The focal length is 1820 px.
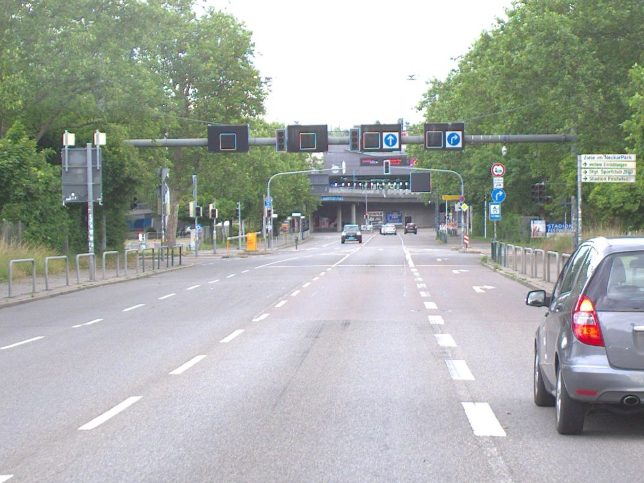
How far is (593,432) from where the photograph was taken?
44.2 feet

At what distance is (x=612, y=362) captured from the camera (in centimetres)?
1318

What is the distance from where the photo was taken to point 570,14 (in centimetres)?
7151

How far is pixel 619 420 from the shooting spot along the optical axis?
13.6 meters

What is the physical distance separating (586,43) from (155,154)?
19.3 m

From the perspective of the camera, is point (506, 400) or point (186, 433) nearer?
point (186, 433)

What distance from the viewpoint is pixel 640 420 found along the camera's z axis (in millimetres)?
13429

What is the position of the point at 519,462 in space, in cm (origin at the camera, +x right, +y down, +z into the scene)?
(137, 152, 1259)

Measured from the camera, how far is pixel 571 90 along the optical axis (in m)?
72.2

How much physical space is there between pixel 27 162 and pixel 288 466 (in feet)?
140

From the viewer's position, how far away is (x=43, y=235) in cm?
6823

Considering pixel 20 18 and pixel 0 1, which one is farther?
pixel 0 1

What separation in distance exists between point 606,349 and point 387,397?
186 inches

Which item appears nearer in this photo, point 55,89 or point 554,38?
point 55,89

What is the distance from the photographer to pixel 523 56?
7431 centimetres

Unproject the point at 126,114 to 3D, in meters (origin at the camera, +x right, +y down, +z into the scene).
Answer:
(-7.57, -4.89, 70.85)

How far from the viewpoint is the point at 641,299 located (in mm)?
13439

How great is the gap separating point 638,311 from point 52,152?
1997 inches

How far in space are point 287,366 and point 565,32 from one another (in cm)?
5219

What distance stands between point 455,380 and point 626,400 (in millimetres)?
6731

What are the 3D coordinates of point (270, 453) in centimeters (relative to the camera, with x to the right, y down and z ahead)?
(-37, 153, 1318)

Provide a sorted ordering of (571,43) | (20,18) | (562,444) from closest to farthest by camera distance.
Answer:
1. (562,444)
2. (20,18)
3. (571,43)

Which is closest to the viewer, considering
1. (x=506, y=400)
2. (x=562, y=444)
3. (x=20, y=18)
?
(x=562, y=444)
